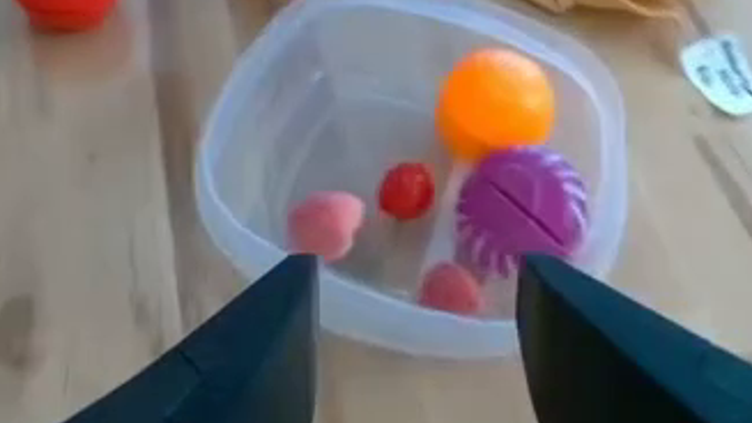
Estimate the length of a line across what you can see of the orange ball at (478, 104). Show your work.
Physical size ~ 5.4 cm
Edges: (437, 116), (550, 85)
Size in the image = sqrt((550 - 437)**2 + (116 - 85)**2) = 117 px
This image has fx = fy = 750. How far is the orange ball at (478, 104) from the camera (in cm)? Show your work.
Distance from the camera = focal length * physical size / size in the image = 750 * 5.4 / 117 = 34.6 cm
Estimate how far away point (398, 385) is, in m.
0.300
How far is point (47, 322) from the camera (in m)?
0.301
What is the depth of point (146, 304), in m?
0.309
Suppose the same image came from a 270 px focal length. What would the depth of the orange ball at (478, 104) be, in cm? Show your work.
Distance from the camera = focal length * physical size / size in the image = 270 * 5.4 / 117 = 12.5 cm
